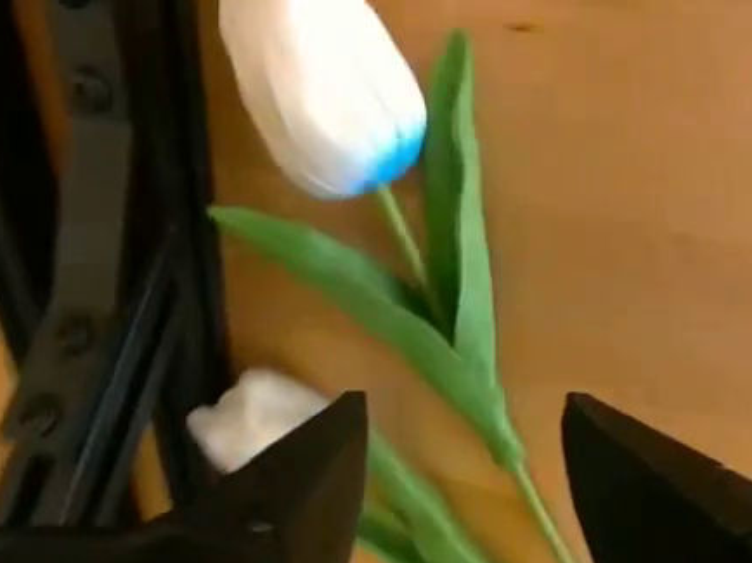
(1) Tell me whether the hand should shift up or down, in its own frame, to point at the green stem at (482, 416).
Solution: Down.
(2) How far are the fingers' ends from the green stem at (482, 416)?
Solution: 0.063 metres.
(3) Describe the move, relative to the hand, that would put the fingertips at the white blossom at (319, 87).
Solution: 0.026 metres left, 0.060 metres up, 0.026 metres forward.
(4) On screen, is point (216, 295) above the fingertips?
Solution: Yes.
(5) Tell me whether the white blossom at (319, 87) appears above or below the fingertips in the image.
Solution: Above.
